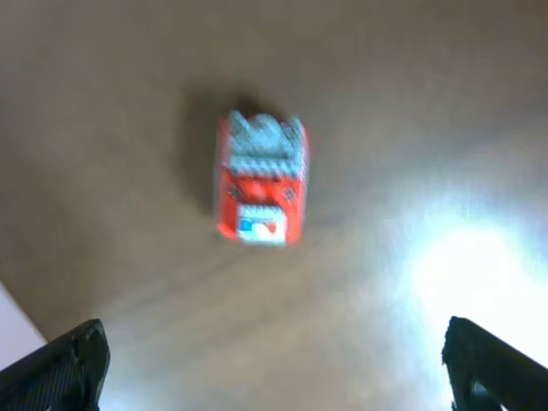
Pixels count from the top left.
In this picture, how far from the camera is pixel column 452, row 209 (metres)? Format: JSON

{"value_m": 0.332}

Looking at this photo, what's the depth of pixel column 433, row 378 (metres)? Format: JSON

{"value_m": 0.376}

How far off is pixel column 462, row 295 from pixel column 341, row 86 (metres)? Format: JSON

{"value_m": 0.227}

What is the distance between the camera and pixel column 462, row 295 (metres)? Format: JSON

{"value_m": 0.354}

